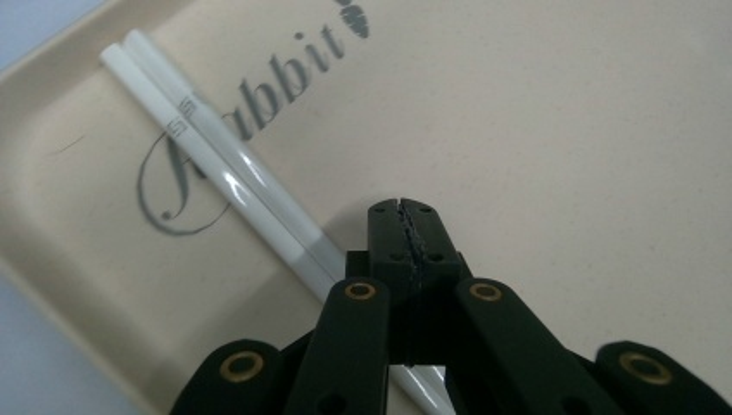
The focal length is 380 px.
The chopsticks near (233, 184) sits 118 millimeters from the camera.
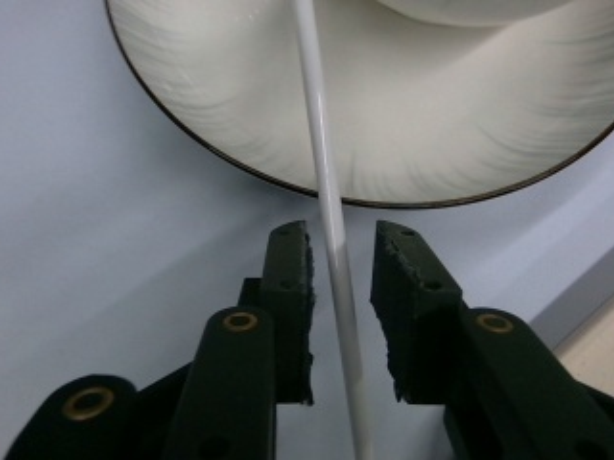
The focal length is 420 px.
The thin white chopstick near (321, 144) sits 98 millimeters from the camera.
